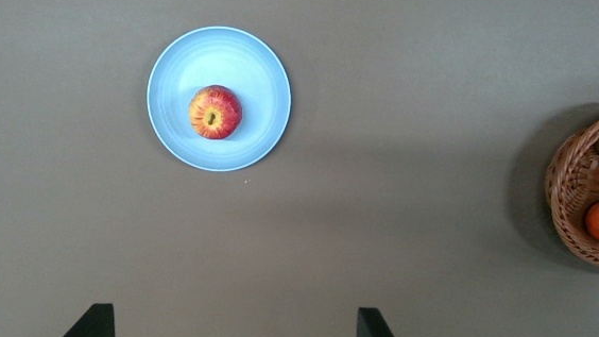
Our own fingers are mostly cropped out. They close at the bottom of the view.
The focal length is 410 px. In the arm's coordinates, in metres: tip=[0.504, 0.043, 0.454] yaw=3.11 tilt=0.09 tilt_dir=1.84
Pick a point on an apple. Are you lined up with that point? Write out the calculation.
Apple: pixel (217, 112)
Spot straight below the gripper: (247, 166)
Gap right in the image ~ -0.037 m
Gap up in the image ~ 0.079 m
Image right, in the arm's axes = (cos(yaw), sin(yaw)) = (cos(3.11), sin(3.11)) = (-1.000, 0.032)
Image up, in the arm's axes = (-sin(yaw), cos(yaw)) = (-0.032, -1.000)
Move = gap right * image right + gap up * image up = -0.037 * (-1.000, 0.032) + 0.079 * (-0.032, -1.000) = (0.034, -0.080) m
Target = tip + move = (0.504, 0.043) + (0.034, -0.080) = (0.538, -0.037) m
Length of the move = sqrt(0.034**2 + (-0.080)**2) = 0.087 m
Lined up (within 0.02 m)? 0.087 >= 0.02, so no
